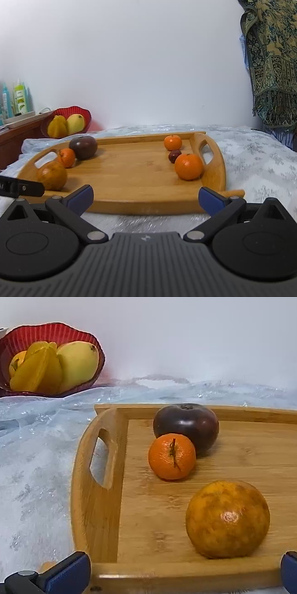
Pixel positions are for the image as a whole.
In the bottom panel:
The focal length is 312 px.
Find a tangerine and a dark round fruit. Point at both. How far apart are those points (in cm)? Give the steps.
Tangerine: at (171, 457), depth ≈ 25.7 cm
Dark round fruit: at (186, 425), depth ≈ 28.4 cm
Offset across the image ≈ 3.4 cm
Depth offset = 28.4 - 25.7 = 2.7 cm
Total distance = sqrt(offset across the image^2 + depth offset^2) = sqrt(3.4^2 + 2.7^2) = 4.3 cm
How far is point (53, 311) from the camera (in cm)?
55.8
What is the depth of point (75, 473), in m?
0.221
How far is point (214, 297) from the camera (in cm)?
58.5
